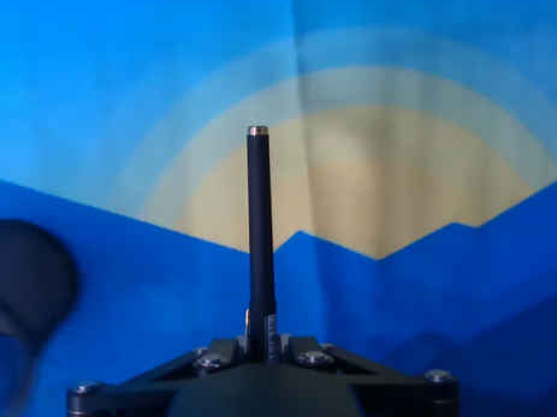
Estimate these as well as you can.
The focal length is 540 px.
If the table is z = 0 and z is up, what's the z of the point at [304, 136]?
The point at [304, 136] is 0.000 meters above the table.
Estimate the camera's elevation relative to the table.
The lens's height over the table is 0.338 meters.
